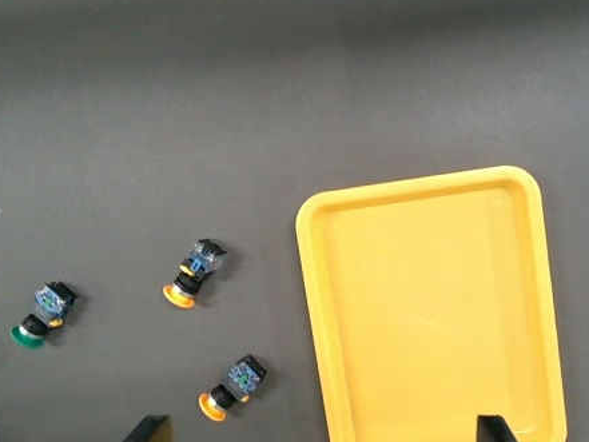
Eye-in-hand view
[INFO] farther from lens, the point at (20, 438) or the point at (524, 354): the point at (20, 438)
[INFO] the point at (458, 377) camera depth: 58 cm
[INFO] nearer of the point at (569, 51) and the point at (22, 315): the point at (569, 51)
[INFO] lens-to-point at (552, 100) distance: 55 cm
[INFO] distance from camera to the point at (295, 2): 60 cm
[INFO] Distance (the point at (552, 100), the point at (295, 2)): 31 cm
